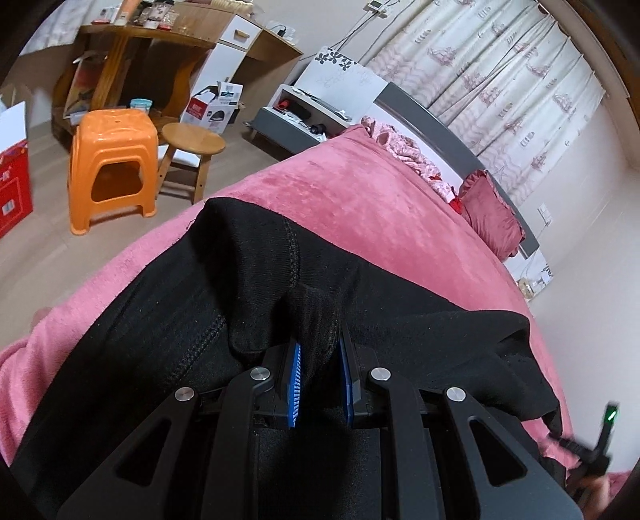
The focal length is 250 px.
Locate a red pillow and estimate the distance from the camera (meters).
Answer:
(492,212), 1.400 meters

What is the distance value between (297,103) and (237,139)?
454 mm

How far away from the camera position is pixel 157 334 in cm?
8.6

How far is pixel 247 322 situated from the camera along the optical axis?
103 millimetres

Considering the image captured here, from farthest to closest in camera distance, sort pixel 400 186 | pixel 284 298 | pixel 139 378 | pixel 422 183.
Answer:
1. pixel 422 183
2. pixel 400 186
3. pixel 284 298
4. pixel 139 378

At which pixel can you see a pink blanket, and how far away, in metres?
(360, 208), 0.315 metres

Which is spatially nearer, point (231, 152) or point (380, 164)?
point (380, 164)

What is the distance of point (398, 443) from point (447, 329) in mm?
97

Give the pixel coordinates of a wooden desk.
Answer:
[132,52]

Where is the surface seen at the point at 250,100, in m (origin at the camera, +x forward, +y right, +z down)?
(1.494, -0.534, -1.254)

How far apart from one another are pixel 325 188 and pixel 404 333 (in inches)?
8.96

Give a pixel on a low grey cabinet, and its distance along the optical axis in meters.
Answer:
[288,120], 1.264 meters

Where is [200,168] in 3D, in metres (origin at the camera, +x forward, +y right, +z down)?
(0.694, -0.394, -0.326)

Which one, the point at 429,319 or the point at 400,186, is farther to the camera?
the point at 400,186

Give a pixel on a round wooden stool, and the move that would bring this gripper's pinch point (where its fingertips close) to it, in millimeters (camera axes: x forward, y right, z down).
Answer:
(192, 140), offset (502, -407, -438)

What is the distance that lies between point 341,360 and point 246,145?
1.538 m

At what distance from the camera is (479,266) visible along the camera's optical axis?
61.5 centimetres

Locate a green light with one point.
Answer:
(612,415)

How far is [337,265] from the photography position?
14.8 centimetres

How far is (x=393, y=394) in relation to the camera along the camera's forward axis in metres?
0.066

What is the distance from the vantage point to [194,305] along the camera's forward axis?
0.103 metres

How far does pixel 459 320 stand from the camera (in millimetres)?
133

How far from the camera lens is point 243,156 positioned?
1218 millimetres
